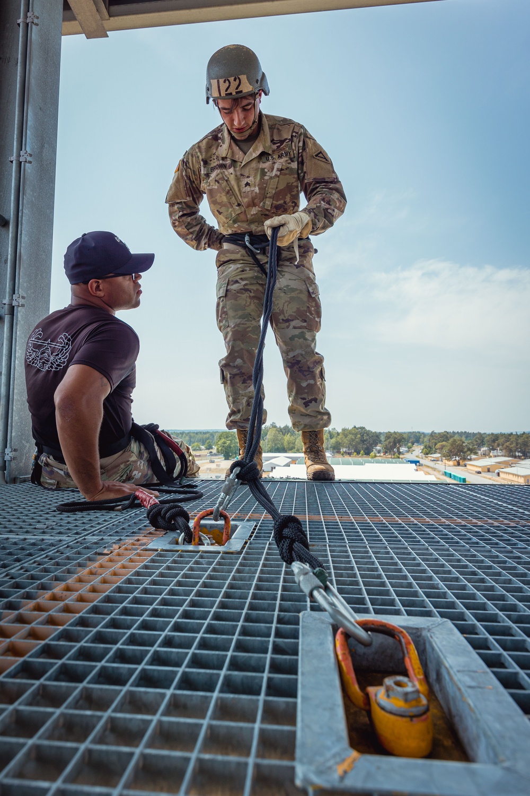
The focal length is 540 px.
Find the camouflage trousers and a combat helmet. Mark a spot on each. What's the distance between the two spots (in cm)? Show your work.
Camouflage trousers: pixel (285, 331), depth ≈ 221.4 cm
Combat helmet: pixel (235, 74), depth ≈ 206.7 cm
Difference in the image plane ≈ 98.4 cm
Depth difference = 221.4 - 206.7 = 14.7 cm
Distance = √(difference in the image plane² + depth difference²) = √(98.4² + 14.7²) = 99.5 cm
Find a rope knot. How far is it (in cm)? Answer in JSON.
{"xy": [290, 538], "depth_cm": 83.4}
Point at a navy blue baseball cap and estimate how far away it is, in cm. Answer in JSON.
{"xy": [102, 258], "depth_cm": 168.9}
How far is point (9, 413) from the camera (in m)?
2.045
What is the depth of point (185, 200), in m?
2.425
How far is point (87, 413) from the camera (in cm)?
134.4
